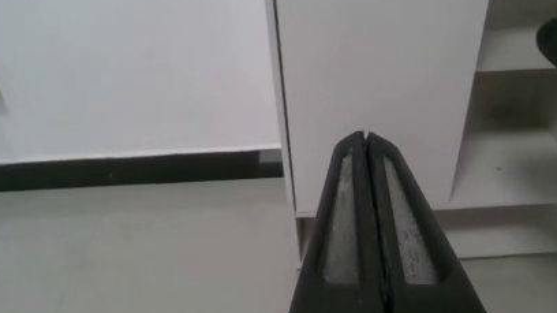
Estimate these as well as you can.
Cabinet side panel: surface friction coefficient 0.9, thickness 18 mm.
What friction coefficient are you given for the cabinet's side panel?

0.9

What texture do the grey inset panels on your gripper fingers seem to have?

Speckled and grainy

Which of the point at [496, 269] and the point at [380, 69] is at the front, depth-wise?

point at [380, 69]

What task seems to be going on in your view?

Unclear; perhaps approaching a white cabinet

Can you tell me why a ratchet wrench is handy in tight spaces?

It can keep turning a fastener with short back-and-forth strokes, without being lifted off and repositioned.

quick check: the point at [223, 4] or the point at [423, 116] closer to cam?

point at [423, 116]

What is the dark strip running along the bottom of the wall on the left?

A black baseboard

